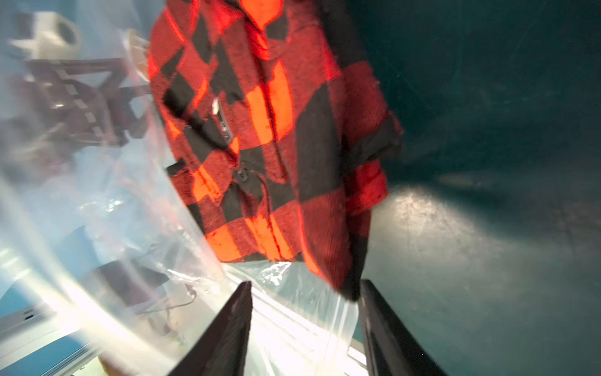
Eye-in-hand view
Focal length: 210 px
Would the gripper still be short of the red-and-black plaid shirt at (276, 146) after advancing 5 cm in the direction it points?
yes
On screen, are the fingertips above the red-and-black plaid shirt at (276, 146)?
no
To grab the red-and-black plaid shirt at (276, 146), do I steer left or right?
left
